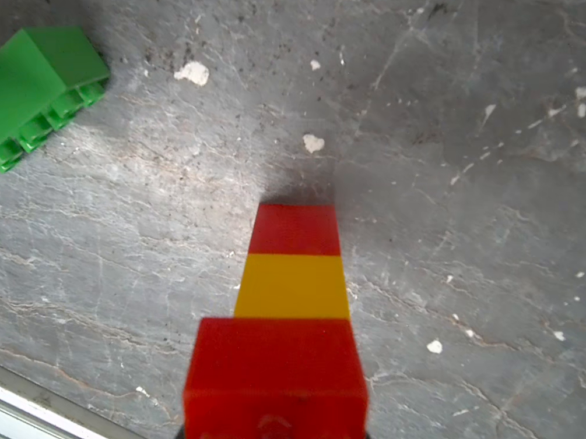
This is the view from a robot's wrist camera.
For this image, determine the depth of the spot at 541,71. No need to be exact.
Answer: approximately 14 cm
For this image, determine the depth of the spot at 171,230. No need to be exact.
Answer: approximately 17 cm
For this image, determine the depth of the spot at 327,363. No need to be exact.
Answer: approximately 7 cm
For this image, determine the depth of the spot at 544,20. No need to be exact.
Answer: approximately 13 cm
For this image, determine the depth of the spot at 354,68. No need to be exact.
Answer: approximately 14 cm
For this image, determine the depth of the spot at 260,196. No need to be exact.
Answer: approximately 16 cm
